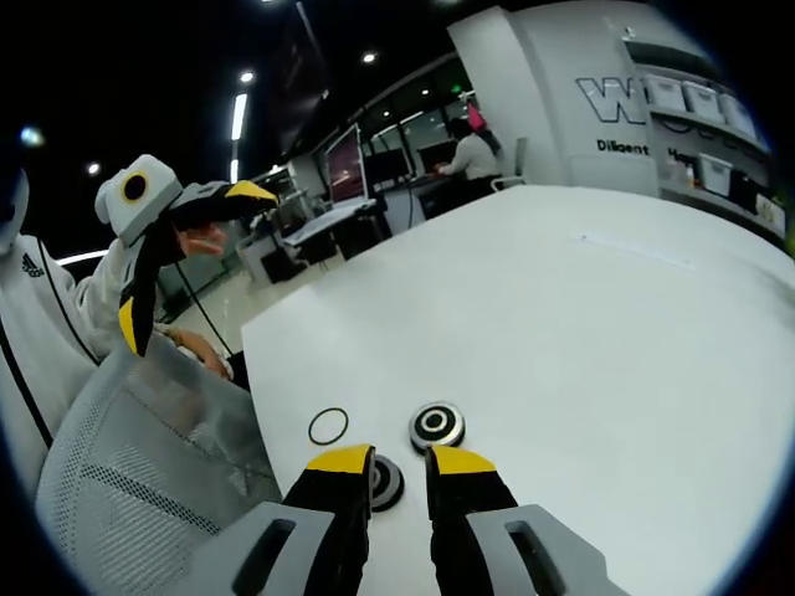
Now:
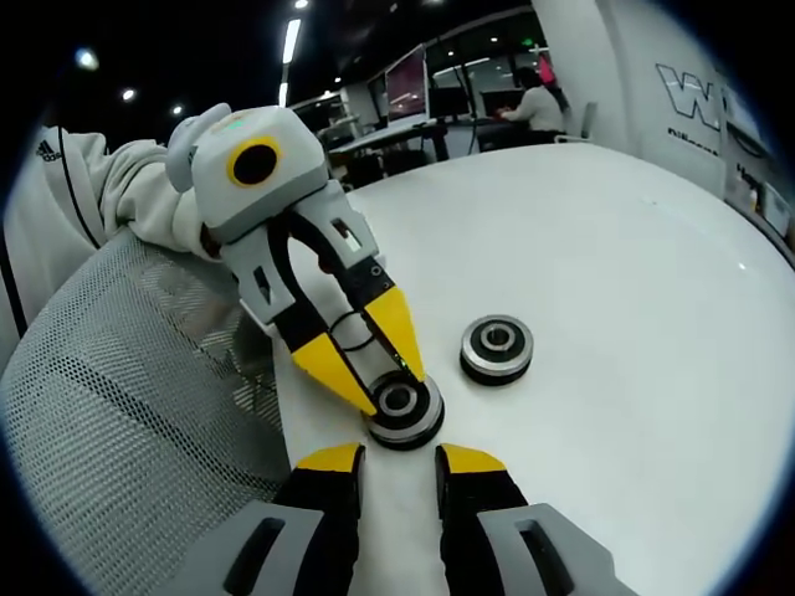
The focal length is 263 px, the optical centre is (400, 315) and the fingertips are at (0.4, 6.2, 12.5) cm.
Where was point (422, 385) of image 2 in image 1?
[383, 465]
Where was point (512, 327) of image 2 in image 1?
[445, 410]
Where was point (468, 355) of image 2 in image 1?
[415, 438]
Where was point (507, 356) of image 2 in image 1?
[444, 434]
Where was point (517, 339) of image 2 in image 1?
[449, 419]
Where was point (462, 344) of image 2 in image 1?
[410, 430]
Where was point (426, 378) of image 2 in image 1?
[384, 459]
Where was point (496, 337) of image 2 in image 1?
[433, 421]
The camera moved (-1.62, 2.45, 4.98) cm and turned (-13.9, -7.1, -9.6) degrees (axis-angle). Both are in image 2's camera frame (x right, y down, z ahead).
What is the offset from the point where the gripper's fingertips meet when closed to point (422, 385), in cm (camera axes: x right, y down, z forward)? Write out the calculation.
Match in image 1: (383, 465)
Lens distortion: too large to triangulate
Estimated depth ≈ 13.1 cm
Right of the camera = (x - centre x) * depth / focal length = (422 - 400) * 13.1 / 263 = 1.1 cm
Down from the camera = (y - centre y) * depth / focal length = (385 - 315) * 13.1 / 263 = 3.5 cm
From the fingertips = (right, down, depth) - fingertips = (1.1, 3.5, 13.1) - (0.4, 6.2, 12.5) = (0.7, -2.7, 0.6) cm
If I closed now, would that point be between the fingertips? no
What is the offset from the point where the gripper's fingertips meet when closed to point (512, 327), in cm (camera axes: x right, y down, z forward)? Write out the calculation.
Match in image 1: (445, 410)
Lens distortion: too large to triangulate
Estimated depth ≈ 14.3 cm
Right of the camera ≈ 6.5 cm
Down from the camera ≈ 0.6 cm
From the fingertips = (right, down, depth) - fingertips = (6.5, 0.6, 14.3) - (0.4, 6.2, 12.5) = (6.1, -5.6, 1.8) cm
If I closed now, would that point be between the fingertips? no
